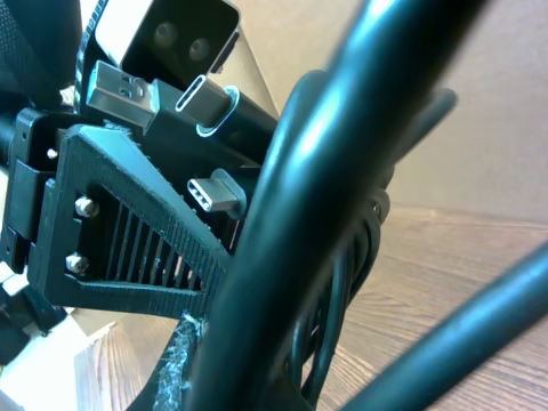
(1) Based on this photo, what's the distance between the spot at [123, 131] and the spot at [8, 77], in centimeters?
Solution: My estimate is 9.3 centimeters.
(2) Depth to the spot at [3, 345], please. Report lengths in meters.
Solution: The depth is 2.475 meters.
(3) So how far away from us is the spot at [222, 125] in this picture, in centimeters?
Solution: About 13.7 centimeters from the camera.
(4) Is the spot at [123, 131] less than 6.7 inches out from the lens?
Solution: yes
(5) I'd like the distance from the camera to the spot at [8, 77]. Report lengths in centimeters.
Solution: 16.5 centimeters from the camera.
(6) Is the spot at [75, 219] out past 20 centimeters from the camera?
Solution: no
